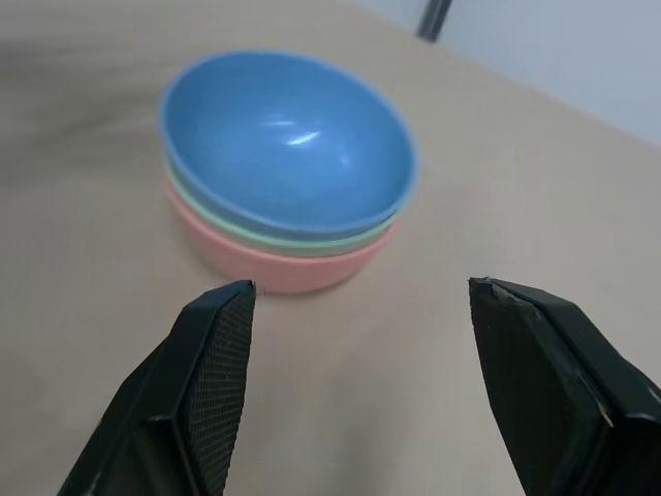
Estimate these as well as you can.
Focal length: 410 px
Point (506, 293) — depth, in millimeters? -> 83 mm.
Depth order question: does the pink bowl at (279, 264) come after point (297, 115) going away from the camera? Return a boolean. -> False
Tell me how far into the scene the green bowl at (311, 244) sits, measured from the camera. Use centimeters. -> 20.3 cm.
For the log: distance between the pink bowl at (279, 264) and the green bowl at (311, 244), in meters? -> 0.020 m.
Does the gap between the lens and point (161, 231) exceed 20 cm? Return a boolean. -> True
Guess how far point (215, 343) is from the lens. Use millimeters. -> 71 mm.
